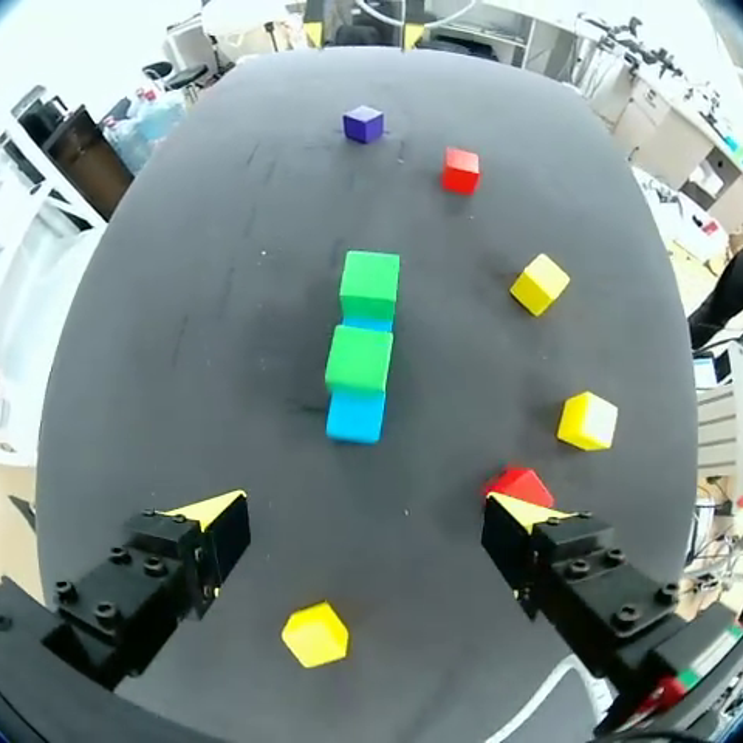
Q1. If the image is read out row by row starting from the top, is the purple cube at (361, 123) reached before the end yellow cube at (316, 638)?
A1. yes

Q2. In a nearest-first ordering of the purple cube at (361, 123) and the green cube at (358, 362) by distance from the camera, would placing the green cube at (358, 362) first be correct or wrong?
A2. correct

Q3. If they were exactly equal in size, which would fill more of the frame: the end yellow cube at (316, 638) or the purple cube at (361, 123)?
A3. the end yellow cube

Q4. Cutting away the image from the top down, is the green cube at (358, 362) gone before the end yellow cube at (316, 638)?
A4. yes

